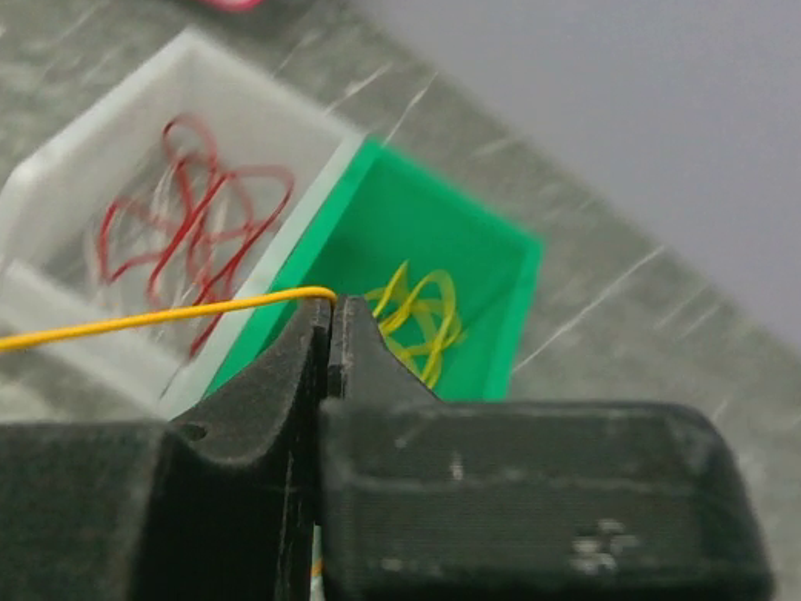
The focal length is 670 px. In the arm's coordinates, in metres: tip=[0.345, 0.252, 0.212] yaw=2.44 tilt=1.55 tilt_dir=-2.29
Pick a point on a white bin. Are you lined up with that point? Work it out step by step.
White bin: pixel (28, 282)
Where the gripper would land if it went straight down: (187, 538)
Error right in the picture: about -0.093 m
Error up in the picture: about 0.088 m
Picture right, in the arm's axes = (cos(yaw), sin(yaw)) = (cos(2.44), sin(2.44)) = (-0.764, 0.645)
Picture up, in the arm's axes = (-sin(yaw), cos(yaw)) = (-0.645, -0.764)
Move = error right * picture right + error up * picture up = -0.093 * (-0.764, 0.645) + 0.088 * (-0.645, -0.764) = (0.014, -0.127) m
Goal = tip + move = (0.345, 0.252) + (0.014, -0.127) = (0.359, 0.125) m
Distance to move = sqrt(0.014^2 + (-0.127)^2) = 0.128 m
Lined up (within 0.02 m)? 0.128 >= 0.02, so no
